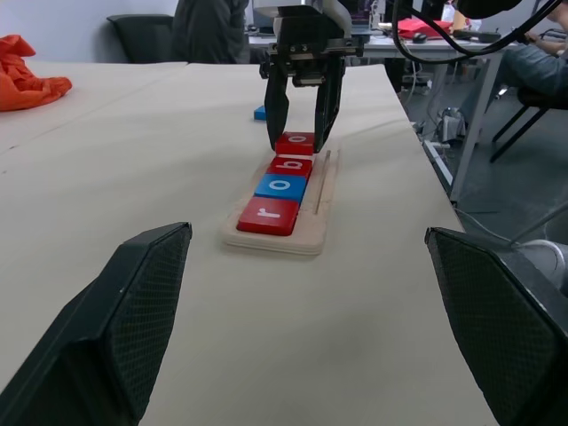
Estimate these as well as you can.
point (x=489, y=312) z-depth - 2.8 inches
point (x=20, y=83) z-depth - 17.7 inches
point (x=101, y=292) z-depth - 2.5 inches
point (x=361, y=295) z-depth - 6.2 inches
point (x=267, y=222) z-depth - 7.6 inches
point (x=513, y=259) z-depth - 2.8 inches
point (x=267, y=222) → point (x=361, y=295) length - 2.5 inches
